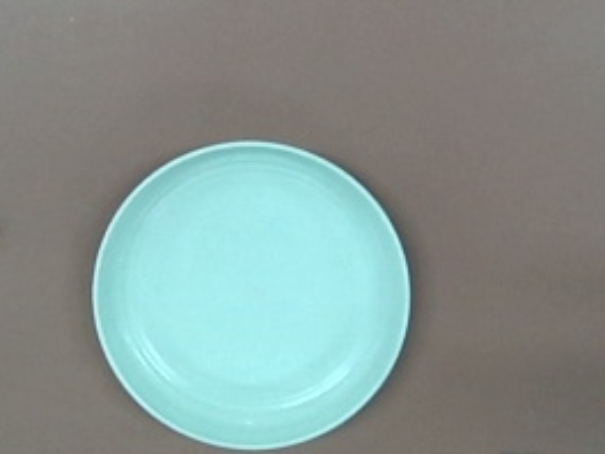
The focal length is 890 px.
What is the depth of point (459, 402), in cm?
58.4
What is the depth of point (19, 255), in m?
0.582
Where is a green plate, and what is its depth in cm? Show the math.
Position in the image: (255, 294)
Opposite edges: (92, 296), (411, 296)
Size in pixels = 411 - 92 = 319 px
True size ~ 20.1 cm
Distance = focal length * true size / size in pixels = 890 * 20.1 / 319 = 56.1 cm
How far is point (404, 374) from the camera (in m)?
0.583
